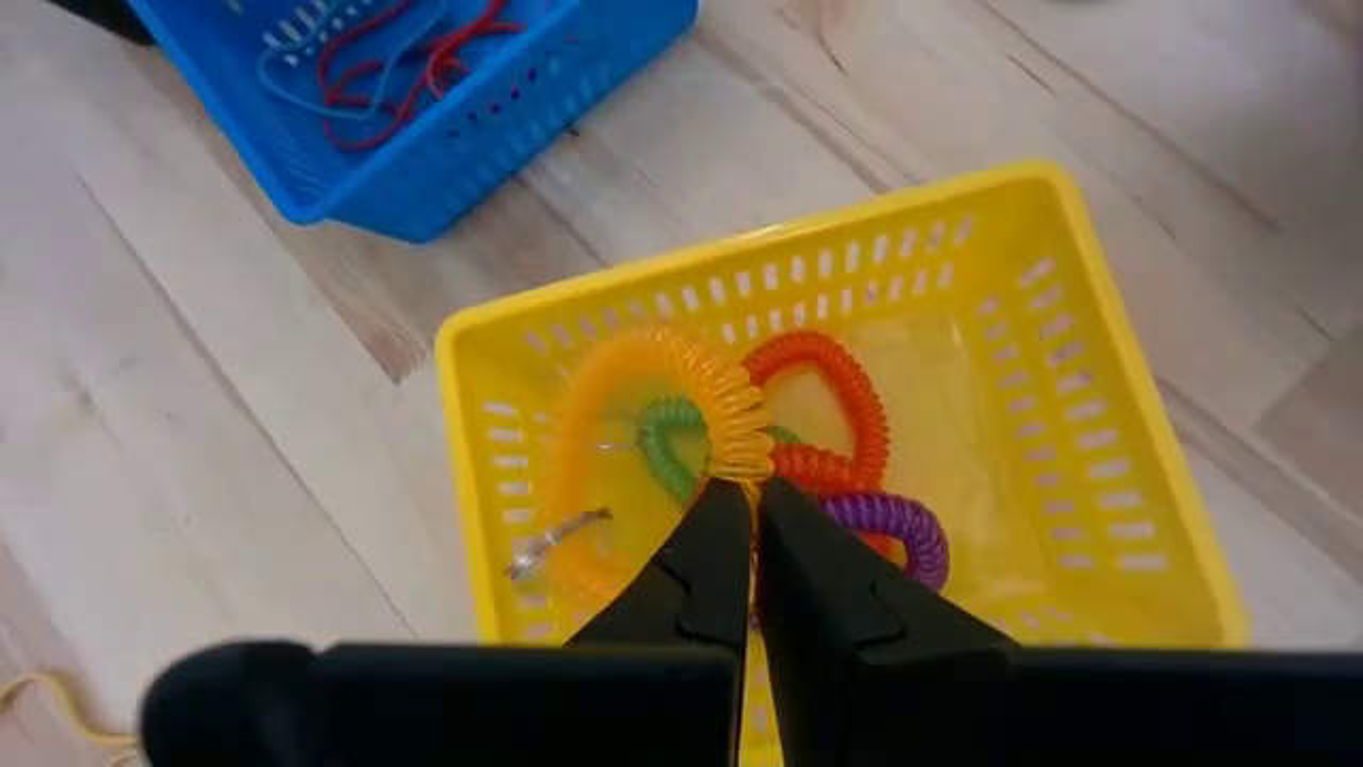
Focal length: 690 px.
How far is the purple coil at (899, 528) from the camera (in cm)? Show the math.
Real size ~ 2.9 cm
Edge pixels: (853, 494), (949, 565)
Apparent size = sqrt((949 - 853)**2 + (565 - 494)**2) = 119 px
Depth = focal length * real size / apparent size = 690 * 2.9 / 119 = 16.8 cm
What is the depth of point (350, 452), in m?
0.227
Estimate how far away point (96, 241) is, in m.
0.258
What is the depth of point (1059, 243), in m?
0.155
